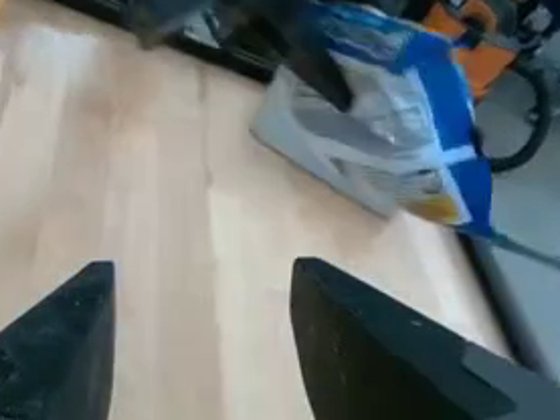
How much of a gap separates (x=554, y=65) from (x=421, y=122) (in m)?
4.000

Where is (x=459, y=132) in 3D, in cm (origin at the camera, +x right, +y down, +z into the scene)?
(7.7, -3.5, 31.1)

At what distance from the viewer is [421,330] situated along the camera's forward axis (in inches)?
3.29

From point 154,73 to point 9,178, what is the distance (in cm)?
24.3

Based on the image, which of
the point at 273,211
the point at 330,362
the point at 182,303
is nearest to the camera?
the point at 330,362

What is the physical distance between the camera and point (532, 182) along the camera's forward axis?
3.227 metres

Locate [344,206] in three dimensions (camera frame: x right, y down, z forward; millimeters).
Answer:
(59, -4, 671)

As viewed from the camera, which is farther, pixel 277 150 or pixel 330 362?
pixel 277 150

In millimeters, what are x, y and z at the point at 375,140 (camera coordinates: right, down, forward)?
(42, -33, 319)

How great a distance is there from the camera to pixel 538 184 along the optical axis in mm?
3247

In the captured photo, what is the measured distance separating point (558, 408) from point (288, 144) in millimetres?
603

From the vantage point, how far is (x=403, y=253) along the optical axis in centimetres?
67.2

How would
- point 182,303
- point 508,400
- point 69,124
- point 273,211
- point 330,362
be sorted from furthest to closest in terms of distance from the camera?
point 273,211 > point 69,124 > point 182,303 > point 330,362 > point 508,400

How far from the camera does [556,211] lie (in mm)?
3151

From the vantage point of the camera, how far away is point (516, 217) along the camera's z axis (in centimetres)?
289.4

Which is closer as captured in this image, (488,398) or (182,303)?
(488,398)

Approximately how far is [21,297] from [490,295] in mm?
468

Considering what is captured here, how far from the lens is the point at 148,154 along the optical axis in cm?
56.2

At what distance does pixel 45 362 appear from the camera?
0.066m

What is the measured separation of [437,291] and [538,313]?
1.947m

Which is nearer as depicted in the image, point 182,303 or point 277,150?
point 182,303

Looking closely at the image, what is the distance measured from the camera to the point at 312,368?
9.9 cm

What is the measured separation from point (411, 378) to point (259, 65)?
694mm
